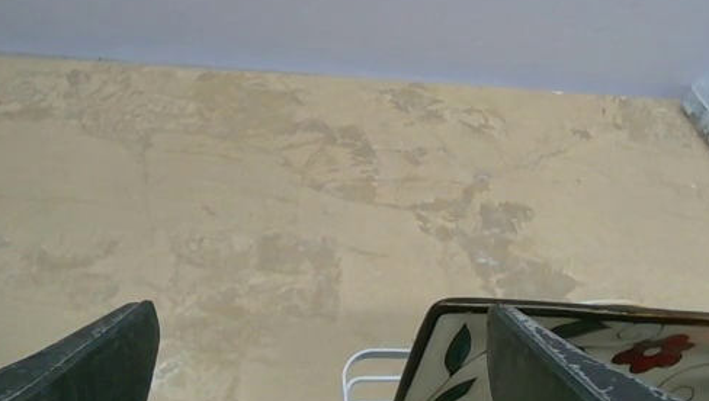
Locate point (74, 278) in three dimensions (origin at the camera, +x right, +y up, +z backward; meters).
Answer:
(-0.222, -0.062, -0.493)

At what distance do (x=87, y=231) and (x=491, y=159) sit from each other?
0.405 meters

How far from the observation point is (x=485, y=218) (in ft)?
2.024

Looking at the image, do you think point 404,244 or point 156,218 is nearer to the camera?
point 156,218

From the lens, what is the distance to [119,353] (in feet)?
0.401

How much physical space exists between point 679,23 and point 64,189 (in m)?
0.680

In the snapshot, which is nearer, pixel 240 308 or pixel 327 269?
pixel 240 308

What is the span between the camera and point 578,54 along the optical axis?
2.430ft

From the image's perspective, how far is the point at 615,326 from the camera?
0.974 ft

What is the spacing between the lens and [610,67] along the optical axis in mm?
761

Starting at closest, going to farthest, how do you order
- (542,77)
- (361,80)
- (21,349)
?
(21,349) < (361,80) < (542,77)

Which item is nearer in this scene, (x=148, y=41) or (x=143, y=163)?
(x=143, y=163)

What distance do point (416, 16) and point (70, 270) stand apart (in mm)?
425

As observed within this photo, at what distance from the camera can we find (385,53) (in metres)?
0.704

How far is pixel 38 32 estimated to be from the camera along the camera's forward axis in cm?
63.2

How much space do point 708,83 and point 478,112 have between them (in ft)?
1.028

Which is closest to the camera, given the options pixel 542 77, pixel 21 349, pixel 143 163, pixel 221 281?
pixel 21 349

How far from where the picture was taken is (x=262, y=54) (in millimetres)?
686

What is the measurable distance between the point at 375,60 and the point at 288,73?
0.100 metres

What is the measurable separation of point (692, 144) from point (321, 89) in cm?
45.0

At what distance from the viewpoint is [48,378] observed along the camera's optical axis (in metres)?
0.096

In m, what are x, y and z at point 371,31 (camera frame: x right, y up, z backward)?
(0.018, 0.182, -0.679)

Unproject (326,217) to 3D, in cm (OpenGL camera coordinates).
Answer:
(-2.6, -1.6, -57.9)
